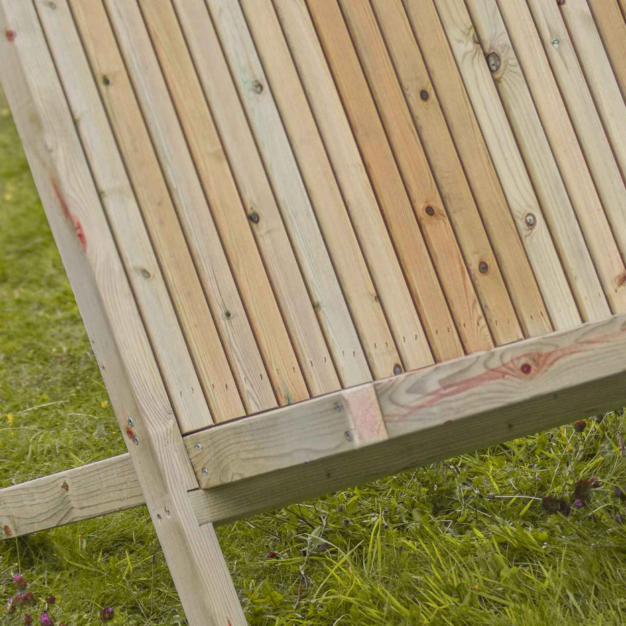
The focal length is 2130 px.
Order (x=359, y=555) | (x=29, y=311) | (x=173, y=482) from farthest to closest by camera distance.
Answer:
(x=29, y=311) → (x=359, y=555) → (x=173, y=482)

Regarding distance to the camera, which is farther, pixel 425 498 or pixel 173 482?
pixel 425 498

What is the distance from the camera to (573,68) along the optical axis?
431 cm

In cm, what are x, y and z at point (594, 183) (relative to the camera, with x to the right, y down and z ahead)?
(56, -26, 426)

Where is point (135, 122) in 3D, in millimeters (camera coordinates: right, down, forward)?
(-336, -360, 4028)

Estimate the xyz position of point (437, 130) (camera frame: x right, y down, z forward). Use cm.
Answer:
(24, -36, 419)

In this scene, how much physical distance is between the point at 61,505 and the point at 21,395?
204 centimetres

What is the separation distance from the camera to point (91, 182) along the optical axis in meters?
3.99

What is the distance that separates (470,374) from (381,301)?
278 millimetres

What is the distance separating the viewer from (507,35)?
428cm

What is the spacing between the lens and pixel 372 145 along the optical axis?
13.6 feet

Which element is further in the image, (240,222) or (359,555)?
(359,555)

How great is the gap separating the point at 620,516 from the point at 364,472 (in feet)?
2.93

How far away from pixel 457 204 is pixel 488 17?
0.41 m

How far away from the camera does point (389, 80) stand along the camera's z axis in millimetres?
4200

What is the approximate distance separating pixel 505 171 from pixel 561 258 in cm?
20

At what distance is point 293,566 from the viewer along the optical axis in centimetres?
499

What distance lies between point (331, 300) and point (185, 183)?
1.16 ft

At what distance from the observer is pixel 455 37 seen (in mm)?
4265

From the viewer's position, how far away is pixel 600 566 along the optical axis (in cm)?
452

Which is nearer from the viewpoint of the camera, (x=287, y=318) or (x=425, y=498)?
(x=287, y=318)

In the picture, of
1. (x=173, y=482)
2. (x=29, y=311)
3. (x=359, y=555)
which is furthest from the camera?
(x=29, y=311)

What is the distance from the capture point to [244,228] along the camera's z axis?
159 inches
